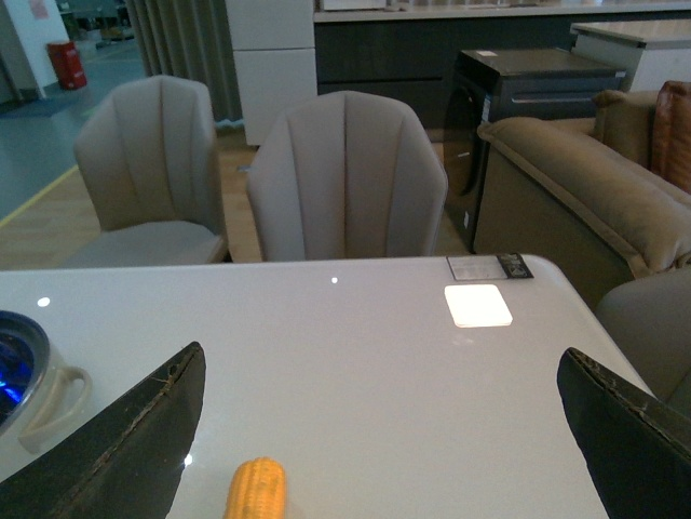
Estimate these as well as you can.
### After turning this image 90 degrees to the left, is the pot at (44,394) in the top or bottom half?
bottom

### Is the part of the pot at (44,394) lost if only the left half of the frame is kept?
no

